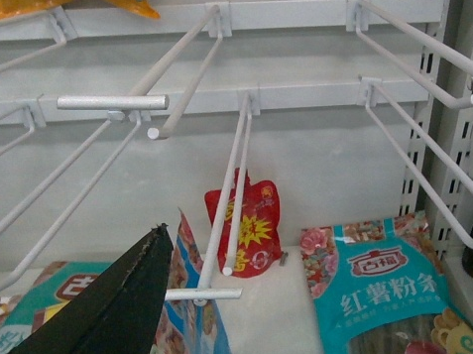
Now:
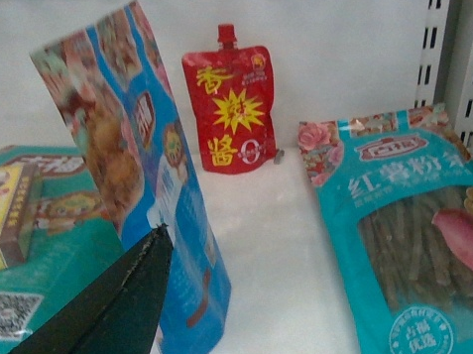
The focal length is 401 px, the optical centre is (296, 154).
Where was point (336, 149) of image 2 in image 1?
[332, 257]
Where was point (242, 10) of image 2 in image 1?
[253, 147]
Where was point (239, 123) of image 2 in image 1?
[251, 240]
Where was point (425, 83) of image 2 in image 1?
[409, 192]
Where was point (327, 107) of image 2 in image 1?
[325, 215]
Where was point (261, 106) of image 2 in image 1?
[269, 224]
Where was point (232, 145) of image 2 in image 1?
[245, 256]
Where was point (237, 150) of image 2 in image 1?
[249, 260]
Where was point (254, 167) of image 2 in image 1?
[263, 270]
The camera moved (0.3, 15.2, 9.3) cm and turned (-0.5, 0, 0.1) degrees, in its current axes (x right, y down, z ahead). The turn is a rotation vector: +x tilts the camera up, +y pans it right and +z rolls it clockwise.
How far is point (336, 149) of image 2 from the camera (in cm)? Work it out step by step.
Match in image 1: (332, 257)
Lens distortion: small
With the camera's turn undone = (332, 257) rotated by (0.5, 0, -0.1) degrees = (332, 253)
Shift in y = 253 − 149 = 104 px
Pixels from centre = 253 − 154 = 99 px
Depth = (focal length × move down − pixels from centre × move ahead) / shift = (401 × 15.2 − 99 × 9.3) / 104 = (6095.2 − 920.7) / 104 = 5174.5 / 104 = 49.8 cm
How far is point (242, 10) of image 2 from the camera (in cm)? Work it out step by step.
Match in image 1: (253, 147)
Lens distortion: small
With the camera's turn undone = (253, 147) rotated by (0.5, 0, -0.1) degrees = (253, 144)
Shift in y = 144 − 10 = 134 px
Pixels from centre = 144 − 154 = -10 px
Depth = (focal length × move down − pixels from centre × move ahead) / shift = (401 × 15.2 − (-10) × 9.3) / 134 = (6095.2 − (-93)) / 134 = 6188.2 / 134 = 46.2 cm
